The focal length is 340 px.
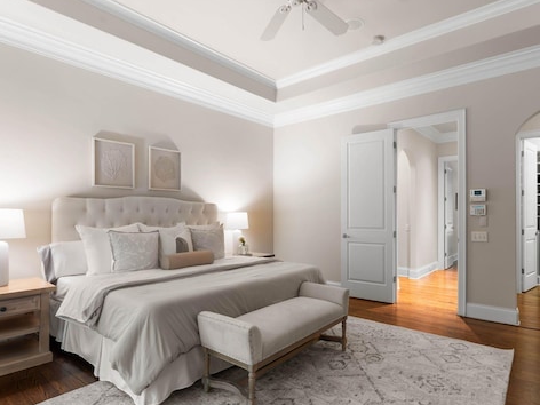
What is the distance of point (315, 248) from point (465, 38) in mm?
3380

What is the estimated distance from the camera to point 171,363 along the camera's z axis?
87.9 inches

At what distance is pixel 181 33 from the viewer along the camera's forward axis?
3.77 meters

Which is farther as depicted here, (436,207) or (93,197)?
(436,207)

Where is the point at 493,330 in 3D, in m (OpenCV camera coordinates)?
(2.33, 1.32, 3.26)

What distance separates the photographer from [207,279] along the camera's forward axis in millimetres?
2898

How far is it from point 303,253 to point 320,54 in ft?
9.72

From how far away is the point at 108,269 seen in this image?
327cm

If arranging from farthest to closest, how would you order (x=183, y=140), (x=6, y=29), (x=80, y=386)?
(x=183, y=140), (x=6, y=29), (x=80, y=386)

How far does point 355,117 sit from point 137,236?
328 cm

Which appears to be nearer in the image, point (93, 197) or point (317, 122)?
point (93, 197)

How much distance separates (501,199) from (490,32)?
5.65ft

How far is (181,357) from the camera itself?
231 cm

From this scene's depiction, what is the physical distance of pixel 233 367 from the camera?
8.91ft

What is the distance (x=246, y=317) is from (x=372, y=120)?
3.34 meters

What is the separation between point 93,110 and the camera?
3819 millimetres

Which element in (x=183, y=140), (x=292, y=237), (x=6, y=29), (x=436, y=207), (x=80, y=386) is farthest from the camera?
(x=436, y=207)

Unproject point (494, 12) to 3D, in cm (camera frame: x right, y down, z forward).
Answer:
(213, -180, 300)

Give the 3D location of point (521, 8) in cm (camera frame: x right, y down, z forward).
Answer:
(231, -178, 288)

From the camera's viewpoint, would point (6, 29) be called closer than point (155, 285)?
No

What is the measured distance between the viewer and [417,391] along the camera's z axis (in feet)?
7.18

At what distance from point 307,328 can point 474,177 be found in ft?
8.89

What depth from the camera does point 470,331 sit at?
10.7 feet
